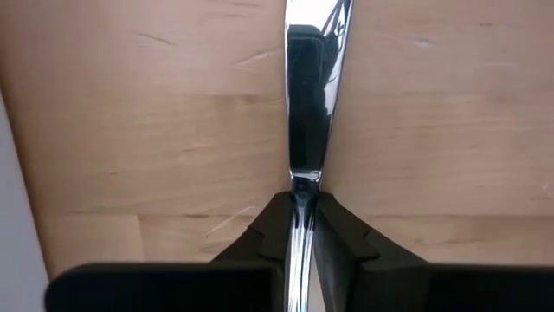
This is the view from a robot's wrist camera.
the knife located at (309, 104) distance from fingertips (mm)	40
